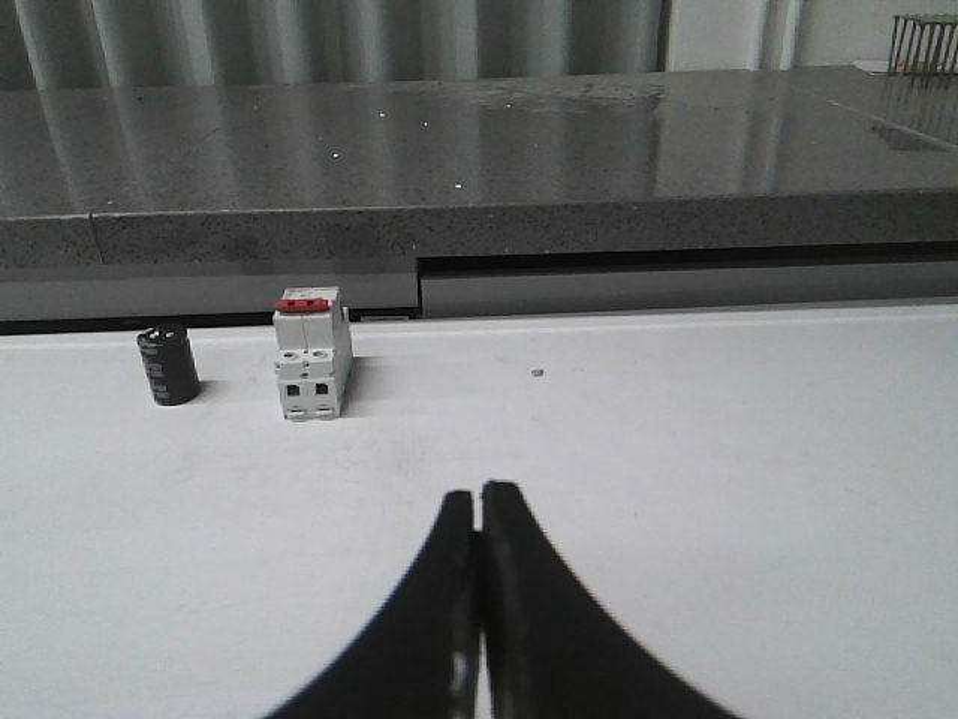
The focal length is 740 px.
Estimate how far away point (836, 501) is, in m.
0.386
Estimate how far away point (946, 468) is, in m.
0.410
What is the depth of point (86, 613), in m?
0.332
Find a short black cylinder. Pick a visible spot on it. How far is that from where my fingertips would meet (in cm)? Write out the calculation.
Where the fingertips would meet: pixel (493, 544), depth ≈ 11.7 cm
Short black cylinder: pixel (171, 364), depth ≈ 47.2 cm
Forward = object depth − fingertip depth = 47.2 − 11.7 = 35.5 cm
Right of the fingertips ≈ -19.6 cm
Down from the fingertips ≈ -1.8 cm
Distance = √(forward² + right² + down²) = √(35.5² + (-19.6)² + (-1.8)²) = 40.6 cm
